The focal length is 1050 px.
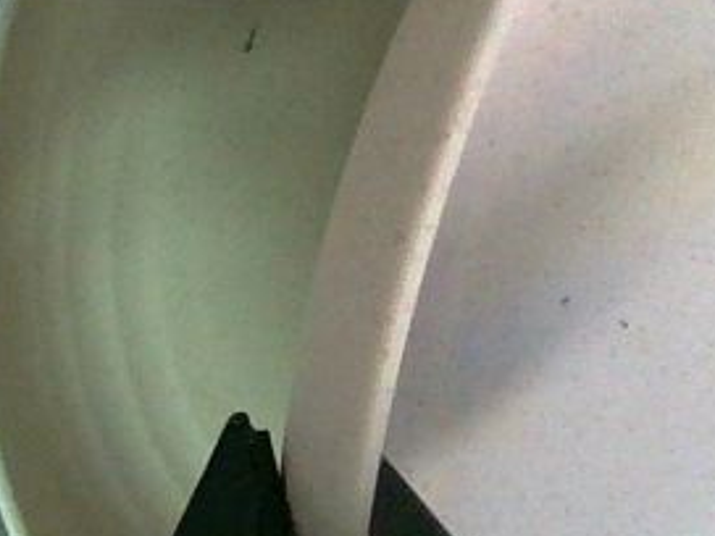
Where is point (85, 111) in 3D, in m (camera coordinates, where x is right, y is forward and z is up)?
(-0.041, 0.154, 0.024)

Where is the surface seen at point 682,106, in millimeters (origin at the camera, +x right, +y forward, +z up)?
(39, 136, 20)

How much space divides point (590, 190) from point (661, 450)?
4.2cm

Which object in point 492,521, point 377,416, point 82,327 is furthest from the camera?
point 82,327

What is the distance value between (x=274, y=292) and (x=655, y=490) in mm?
67

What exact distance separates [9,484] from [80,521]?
0.023 metres

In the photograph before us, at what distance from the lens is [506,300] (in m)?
0.123

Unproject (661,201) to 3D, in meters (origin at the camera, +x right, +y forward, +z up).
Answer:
(0.037, 0.138, 0.008)

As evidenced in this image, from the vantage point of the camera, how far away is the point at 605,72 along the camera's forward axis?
12.6 cm

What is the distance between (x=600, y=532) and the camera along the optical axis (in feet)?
0.474

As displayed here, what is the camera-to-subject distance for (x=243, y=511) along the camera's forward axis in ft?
0.273

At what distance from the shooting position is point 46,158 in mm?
148

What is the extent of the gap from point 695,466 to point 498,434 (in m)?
0.043

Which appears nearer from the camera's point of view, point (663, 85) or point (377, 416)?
point (377, 416)

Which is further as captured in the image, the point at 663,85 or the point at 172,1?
the point at 172,1

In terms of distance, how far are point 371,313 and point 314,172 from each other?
10.9 centimetres

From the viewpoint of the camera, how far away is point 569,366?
0.133 m

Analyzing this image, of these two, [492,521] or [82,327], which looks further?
[82,327]

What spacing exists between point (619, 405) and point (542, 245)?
2.8cm

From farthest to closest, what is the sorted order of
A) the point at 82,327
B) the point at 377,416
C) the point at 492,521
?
1. the point at 82,327
2. the point at 492,521
3. the point at 377,416

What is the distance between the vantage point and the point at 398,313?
0.252 ft

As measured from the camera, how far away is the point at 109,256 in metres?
0.160

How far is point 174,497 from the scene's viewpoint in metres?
0.171
